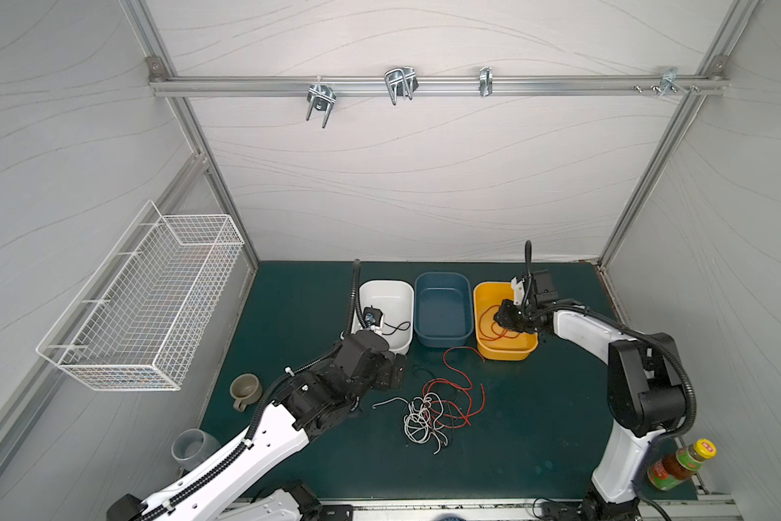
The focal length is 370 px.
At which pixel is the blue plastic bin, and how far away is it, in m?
(444, 303), 1.128 m
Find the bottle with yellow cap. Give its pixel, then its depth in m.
(667, 472), 0.743 m
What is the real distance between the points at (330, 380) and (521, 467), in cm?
52.5
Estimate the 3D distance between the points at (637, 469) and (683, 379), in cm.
21.2
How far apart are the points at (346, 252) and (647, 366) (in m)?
0.92
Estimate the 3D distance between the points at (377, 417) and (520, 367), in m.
0.40
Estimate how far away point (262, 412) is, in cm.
48.2
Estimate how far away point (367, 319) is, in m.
0.62
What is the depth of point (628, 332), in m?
0.56
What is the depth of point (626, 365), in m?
0.52
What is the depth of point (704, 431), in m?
0.86
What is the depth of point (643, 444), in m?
0.56
